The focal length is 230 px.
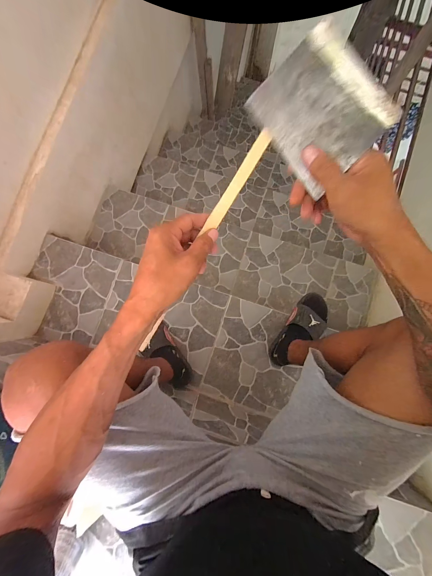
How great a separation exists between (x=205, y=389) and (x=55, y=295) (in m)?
0.593

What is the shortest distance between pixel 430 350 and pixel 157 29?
4.994ft

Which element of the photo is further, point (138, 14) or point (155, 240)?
point (138, 14)

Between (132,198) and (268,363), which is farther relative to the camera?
(132,198)

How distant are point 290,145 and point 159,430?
1.417ft

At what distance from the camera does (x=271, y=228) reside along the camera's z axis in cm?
120.0

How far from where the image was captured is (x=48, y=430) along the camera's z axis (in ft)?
0.738

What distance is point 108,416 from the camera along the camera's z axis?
25.4cm

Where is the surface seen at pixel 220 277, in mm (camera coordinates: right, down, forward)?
(19, -44, 990)

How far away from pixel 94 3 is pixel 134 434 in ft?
3.892

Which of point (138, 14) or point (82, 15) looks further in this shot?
point (138, 14)

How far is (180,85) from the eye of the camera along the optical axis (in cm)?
136.8

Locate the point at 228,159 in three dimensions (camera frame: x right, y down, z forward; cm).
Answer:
(7.9, -78.9, 141.1)

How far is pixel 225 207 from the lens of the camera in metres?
0.280

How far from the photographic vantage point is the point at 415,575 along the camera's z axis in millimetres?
501

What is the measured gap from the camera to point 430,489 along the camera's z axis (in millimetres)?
537

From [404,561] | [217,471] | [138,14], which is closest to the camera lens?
[217,471]

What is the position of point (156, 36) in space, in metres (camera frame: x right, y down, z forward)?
(-0.264, -1.122, 1.021)

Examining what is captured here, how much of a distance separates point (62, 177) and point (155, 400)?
2.715ft

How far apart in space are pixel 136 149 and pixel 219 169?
508 mm

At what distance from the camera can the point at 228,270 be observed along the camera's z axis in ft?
3.242

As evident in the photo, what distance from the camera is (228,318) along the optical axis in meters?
0.759

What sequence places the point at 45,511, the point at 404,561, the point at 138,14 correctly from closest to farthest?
the point at 45,511
the point at 404,561
the point at 138,14
